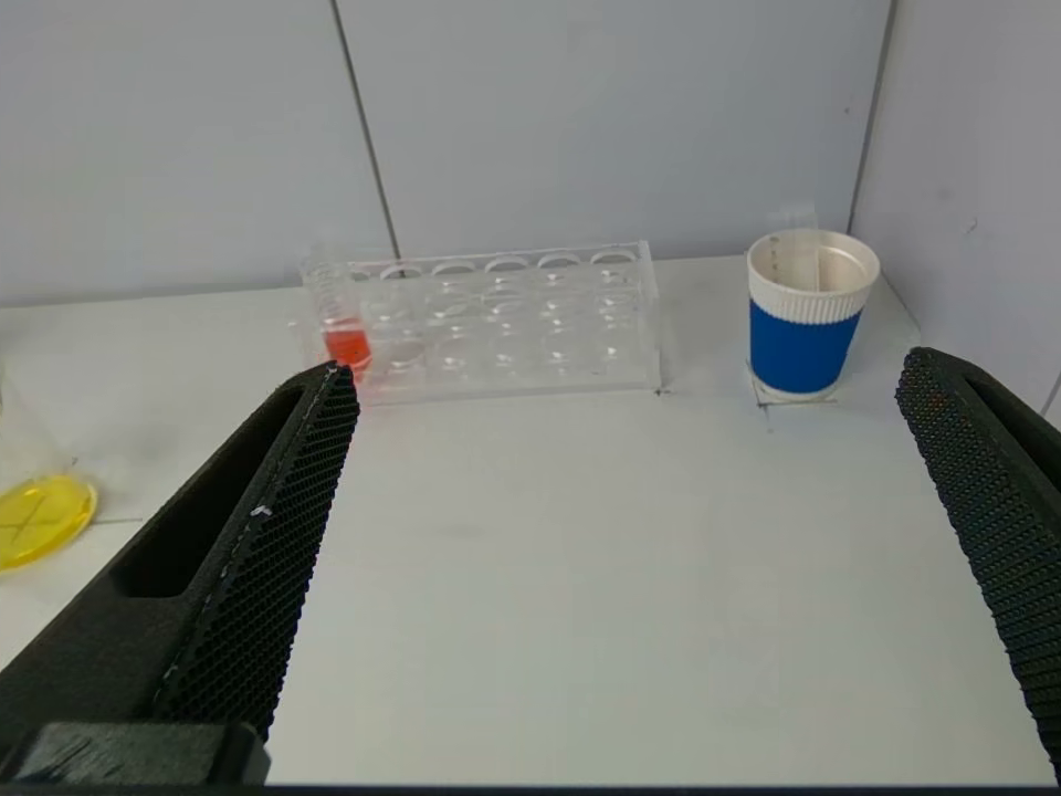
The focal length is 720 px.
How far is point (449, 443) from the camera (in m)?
0.465
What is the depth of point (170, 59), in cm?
51.6
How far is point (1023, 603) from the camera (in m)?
0.090
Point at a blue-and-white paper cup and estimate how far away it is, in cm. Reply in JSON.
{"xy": [805, 313], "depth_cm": 41.8}
